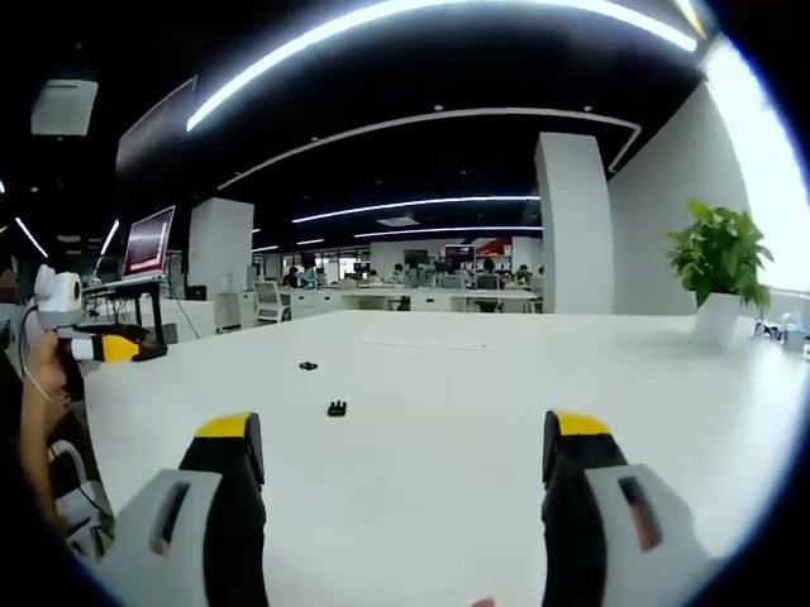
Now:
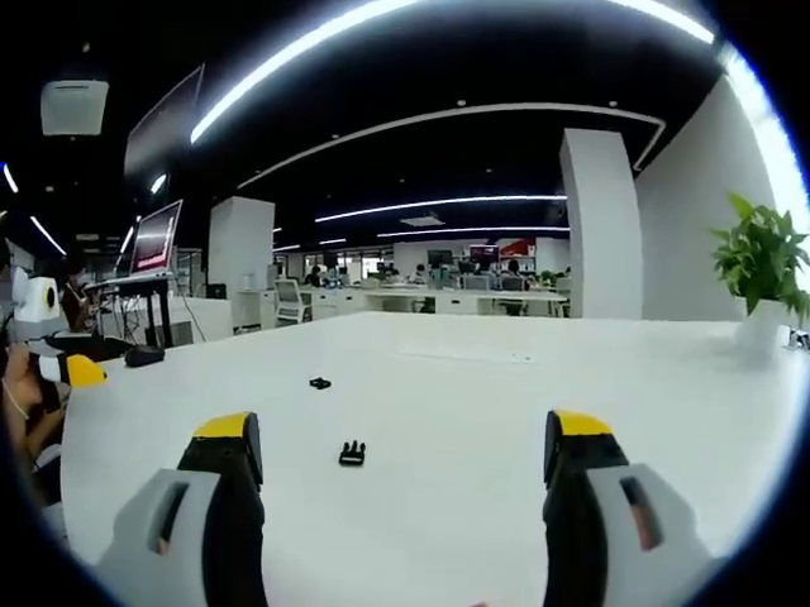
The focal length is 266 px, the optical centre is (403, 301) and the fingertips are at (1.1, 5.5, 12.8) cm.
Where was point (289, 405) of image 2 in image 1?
[283, 393]
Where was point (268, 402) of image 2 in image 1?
[265, 394]
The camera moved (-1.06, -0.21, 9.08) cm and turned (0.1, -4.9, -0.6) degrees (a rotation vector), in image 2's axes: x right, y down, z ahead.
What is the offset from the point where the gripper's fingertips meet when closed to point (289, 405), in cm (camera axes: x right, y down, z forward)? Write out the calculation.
Match in image 1: (283, 393)
Lens distortion: too large to triangulate
Depth ≈ 28.8 cm
Right of the camera ≈ -14.1 cm
Down from the camera ≈ 12.8 cm
Offset = (right, down, depth) - fingertips = (-14.1, 12.8, 28.8) - (1.1, 5.5, 12.8) = (-15.2, 7.3, 16.0) cm
Is that point where the fingertips would close? no
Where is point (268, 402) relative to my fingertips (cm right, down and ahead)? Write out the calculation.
Match in image 1: (265, 394)
Lens distortion: too large to triangulate
Depth ≈ 28.8 cm
Right of the camera ≈ -17.1 cm
Down from the camera ≈ 12.9 cm
Offset = (right, down, depth) - fingertips = (-17.1, 12.9, 28.8) - (1.1, 5.5, 12.8) = (-18.2, 7.4, 16.0) cm
Is that point where the fingertips would close? no
